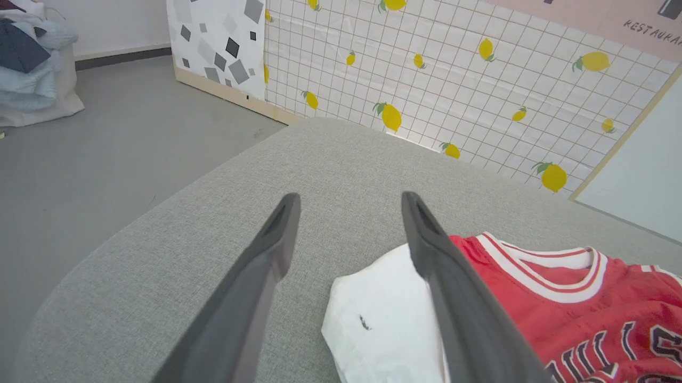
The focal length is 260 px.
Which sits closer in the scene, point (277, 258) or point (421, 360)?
point (277, 258)

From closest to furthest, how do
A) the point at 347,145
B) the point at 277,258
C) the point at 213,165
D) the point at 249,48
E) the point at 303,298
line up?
1. the point at 277,258
2. the point at 303,298
3. the point at 347,145
4. the point at 213,165
5. the point at 249,48

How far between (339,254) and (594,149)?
960 millimetres

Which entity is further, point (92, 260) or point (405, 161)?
point (405, 161)

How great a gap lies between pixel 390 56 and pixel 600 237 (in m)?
0.754

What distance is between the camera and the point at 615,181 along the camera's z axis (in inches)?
36.17

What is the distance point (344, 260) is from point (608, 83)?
928 millimetres

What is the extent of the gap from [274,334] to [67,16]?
5.801ft

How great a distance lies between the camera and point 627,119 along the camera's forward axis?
2.308ft

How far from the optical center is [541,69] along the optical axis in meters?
0.732

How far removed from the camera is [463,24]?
2.465 feet

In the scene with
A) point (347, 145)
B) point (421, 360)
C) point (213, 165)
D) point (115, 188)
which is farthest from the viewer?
point (213, 165)

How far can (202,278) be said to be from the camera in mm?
217

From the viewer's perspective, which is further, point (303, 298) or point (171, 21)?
point (171, 21)

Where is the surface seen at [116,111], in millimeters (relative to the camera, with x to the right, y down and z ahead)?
(-942, -292, 1058)

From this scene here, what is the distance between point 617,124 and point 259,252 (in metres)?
1.067

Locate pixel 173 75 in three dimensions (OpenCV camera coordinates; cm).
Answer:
(-94.6, -59.8, 144.0)

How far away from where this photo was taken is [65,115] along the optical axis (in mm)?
943

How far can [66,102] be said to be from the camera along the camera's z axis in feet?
3.058

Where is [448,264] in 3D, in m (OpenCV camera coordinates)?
(0.030, 0.023, 0.072)

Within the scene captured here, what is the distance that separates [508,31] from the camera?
71.9 centimetres

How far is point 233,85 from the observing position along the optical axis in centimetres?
119.3

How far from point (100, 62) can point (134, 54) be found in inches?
7.12
